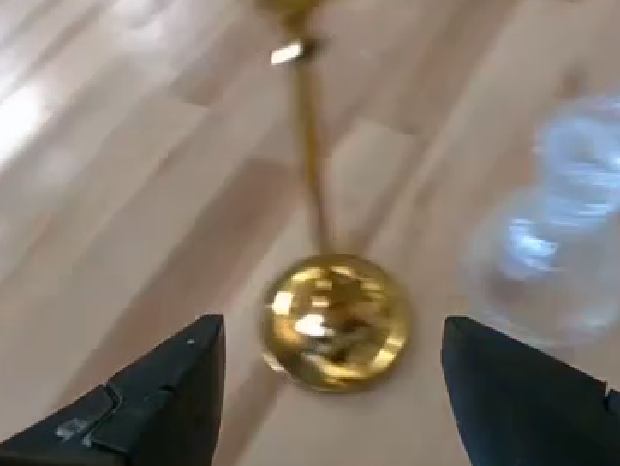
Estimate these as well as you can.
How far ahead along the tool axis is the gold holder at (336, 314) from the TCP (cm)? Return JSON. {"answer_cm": 12.6}
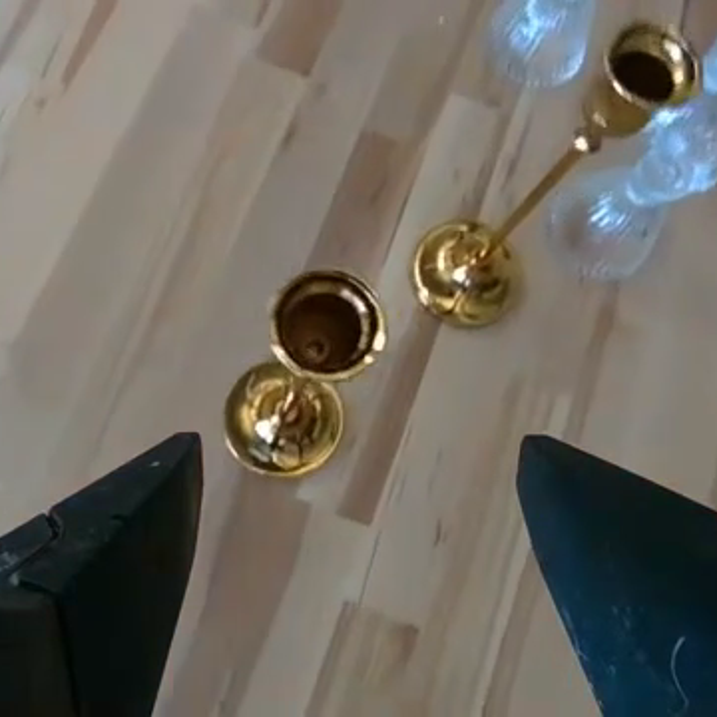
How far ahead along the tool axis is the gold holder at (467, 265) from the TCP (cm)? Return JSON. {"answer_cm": 28.1}
